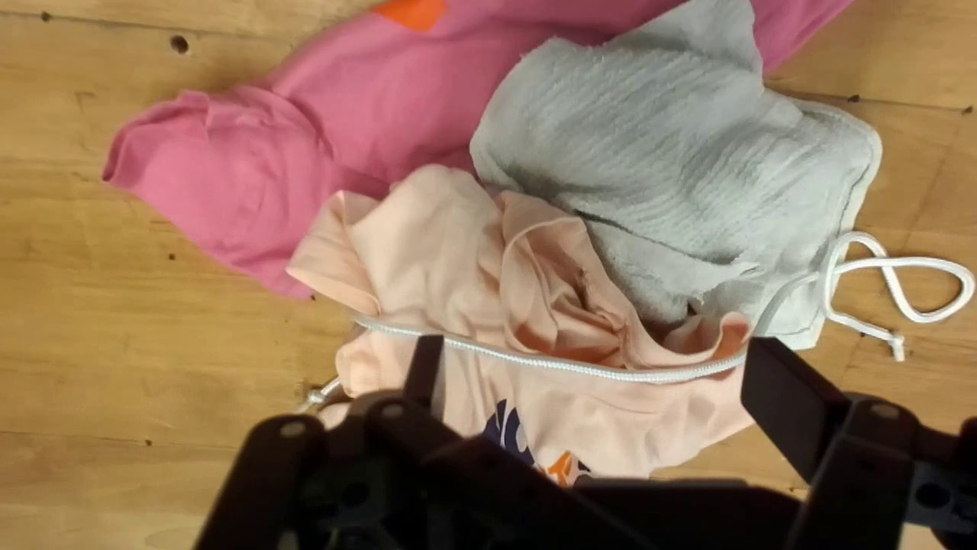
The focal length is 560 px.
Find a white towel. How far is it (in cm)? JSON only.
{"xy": [656, 146], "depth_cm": 27.6}
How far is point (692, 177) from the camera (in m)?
0.279
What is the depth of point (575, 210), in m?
0.291
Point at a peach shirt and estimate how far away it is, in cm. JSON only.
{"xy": [450, 244], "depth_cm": 27.6}
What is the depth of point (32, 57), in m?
0.314
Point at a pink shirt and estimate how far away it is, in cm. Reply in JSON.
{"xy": [244, 169], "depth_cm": 33.7}
